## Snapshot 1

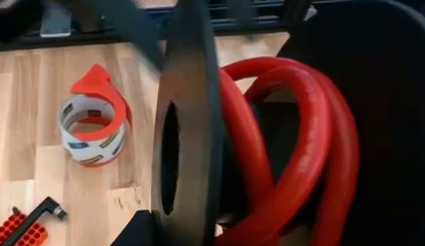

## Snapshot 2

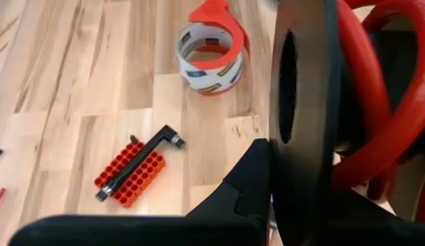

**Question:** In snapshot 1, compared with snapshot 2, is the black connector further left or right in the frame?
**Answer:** Left.

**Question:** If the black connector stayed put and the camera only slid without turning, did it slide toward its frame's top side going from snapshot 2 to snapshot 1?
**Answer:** Yes.

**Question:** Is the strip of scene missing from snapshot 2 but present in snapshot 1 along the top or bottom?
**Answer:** Top.

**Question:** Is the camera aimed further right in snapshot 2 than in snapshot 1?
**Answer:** No.

